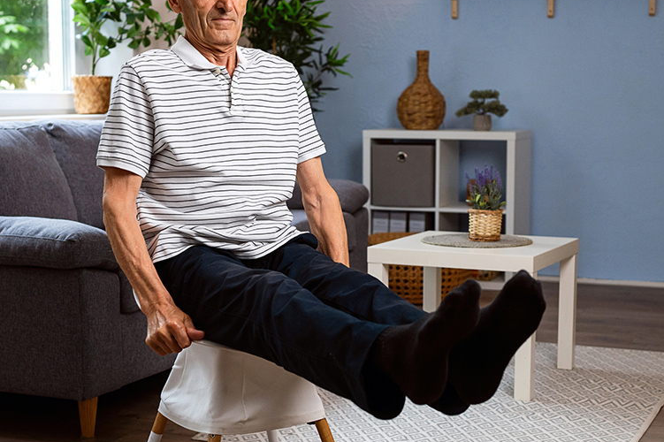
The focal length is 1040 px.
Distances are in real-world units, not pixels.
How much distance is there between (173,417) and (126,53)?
2645 mm

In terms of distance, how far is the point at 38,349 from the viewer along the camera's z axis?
2619mm

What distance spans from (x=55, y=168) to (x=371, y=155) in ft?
6.71

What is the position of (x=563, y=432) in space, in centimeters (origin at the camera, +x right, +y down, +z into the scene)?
(60, 55, 267)

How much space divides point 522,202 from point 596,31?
88cm

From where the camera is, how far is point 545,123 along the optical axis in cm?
506

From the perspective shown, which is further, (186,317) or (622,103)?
(622,103)

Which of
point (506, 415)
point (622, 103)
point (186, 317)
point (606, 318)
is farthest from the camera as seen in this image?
point (622, 103)

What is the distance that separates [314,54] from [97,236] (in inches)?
119

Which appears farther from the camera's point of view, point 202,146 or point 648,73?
point 648,73

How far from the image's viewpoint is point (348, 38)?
540cm

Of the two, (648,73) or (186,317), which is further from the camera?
(648,73)

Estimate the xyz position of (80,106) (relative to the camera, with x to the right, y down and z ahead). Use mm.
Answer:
(-1009, -458, 4188)

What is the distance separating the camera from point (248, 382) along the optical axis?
201 cm

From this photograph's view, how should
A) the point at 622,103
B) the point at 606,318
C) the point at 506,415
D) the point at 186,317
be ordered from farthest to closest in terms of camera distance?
the point at 622,103 → the point at 606,318 → the point at 506,415 → the point at 186,317

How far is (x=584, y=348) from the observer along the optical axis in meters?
3.62

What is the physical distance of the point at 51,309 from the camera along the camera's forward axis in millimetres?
2594

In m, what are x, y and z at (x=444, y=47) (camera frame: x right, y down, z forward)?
(0.56, -0.87, 5.22)

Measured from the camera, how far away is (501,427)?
8.95 feet

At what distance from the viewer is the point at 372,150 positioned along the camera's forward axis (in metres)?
5.00

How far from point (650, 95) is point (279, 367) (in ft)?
11.1

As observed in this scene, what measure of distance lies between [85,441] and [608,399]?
1.47m

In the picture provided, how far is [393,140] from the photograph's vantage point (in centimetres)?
506
